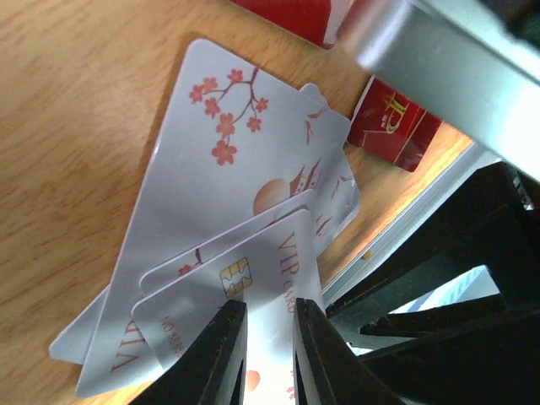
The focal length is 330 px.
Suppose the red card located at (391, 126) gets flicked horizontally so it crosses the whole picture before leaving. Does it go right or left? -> left
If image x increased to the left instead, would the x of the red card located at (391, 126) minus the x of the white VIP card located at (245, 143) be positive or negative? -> negative
